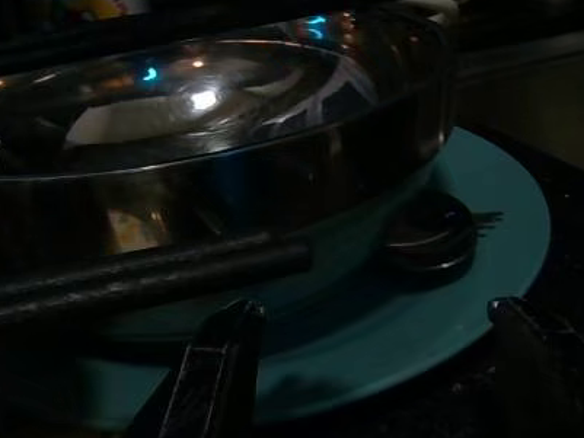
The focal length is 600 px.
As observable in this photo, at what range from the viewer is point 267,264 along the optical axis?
95 millimetres

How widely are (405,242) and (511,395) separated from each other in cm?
8.7

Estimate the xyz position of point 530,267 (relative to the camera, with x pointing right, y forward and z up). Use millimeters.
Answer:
(72, 171, -14)

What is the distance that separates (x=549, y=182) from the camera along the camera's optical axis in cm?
24.8

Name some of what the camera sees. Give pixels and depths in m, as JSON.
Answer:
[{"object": "teal plate", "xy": [452, 290], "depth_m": 0.171}]

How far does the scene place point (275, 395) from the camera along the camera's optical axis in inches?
5.70

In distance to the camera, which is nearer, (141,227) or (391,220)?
(141,227)

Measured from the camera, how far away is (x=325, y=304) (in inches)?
6.90

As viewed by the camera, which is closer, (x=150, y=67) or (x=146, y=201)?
(x=146, y=201)

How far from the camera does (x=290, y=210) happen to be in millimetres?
142

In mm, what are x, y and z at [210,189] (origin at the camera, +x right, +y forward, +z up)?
(-17, 130, 6)

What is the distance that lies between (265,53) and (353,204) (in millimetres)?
103

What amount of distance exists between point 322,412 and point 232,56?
14.6 centimetres

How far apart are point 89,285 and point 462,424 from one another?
0.10 metres

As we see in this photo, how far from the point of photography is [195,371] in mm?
83

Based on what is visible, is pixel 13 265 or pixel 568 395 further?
pixel 13 265

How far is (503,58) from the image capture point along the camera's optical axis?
20.20 inches

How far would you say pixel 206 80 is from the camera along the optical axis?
227 mm
